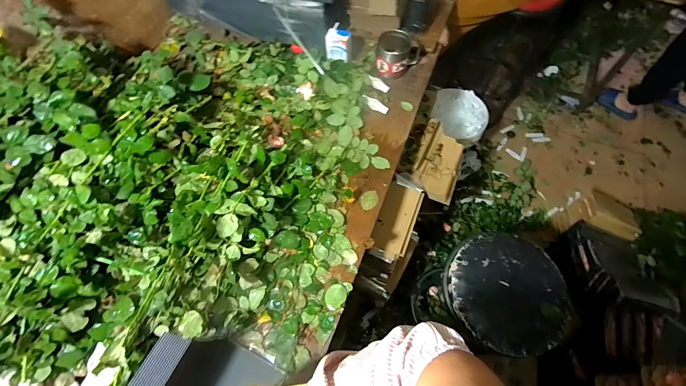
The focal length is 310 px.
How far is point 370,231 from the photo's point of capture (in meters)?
0.743

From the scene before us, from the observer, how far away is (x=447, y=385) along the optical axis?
28.9cm

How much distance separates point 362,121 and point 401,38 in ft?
0.971

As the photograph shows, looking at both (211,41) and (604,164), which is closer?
(211,41)

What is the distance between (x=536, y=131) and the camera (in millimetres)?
1778

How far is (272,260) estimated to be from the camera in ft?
2.288

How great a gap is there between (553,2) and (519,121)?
2.382ft

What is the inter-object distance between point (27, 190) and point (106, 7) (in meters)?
0.624

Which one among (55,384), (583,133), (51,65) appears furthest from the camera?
(583,133)

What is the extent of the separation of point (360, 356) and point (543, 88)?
2116mm

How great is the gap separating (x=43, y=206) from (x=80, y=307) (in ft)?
0.681

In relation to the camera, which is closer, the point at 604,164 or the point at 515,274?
the point at 515,274

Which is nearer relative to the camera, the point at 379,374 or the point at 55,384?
the point at 379,374

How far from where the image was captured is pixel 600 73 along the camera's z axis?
1.935 m

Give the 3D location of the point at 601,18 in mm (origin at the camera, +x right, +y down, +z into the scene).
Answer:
(1639, -1108, 1967)

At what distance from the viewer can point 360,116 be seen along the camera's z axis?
879 mm

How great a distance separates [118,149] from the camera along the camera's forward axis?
0.658 meters

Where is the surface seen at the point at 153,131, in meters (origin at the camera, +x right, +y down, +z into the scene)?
(-0.432, -0.139, 0.705)

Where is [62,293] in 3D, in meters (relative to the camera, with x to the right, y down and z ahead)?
(-0.520, 0.185, 0.575)

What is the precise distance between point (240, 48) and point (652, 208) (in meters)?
1.997

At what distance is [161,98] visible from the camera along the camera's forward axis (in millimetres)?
710

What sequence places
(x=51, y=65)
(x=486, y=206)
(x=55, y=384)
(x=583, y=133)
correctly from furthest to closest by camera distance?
(x=583, y=133)
(x=486, y=206)
(x=51, y=65)
(x=55, y=384)

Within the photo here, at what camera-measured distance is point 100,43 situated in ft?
2.830
